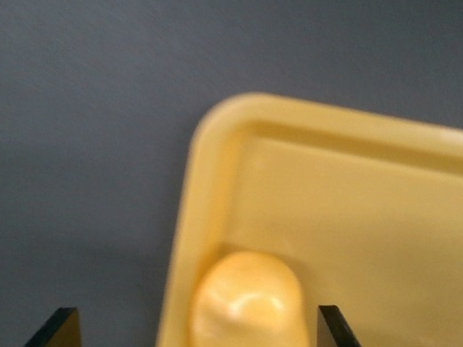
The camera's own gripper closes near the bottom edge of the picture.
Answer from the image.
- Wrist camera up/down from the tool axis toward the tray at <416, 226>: up
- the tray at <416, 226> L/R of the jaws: right
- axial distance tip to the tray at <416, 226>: 86 mm
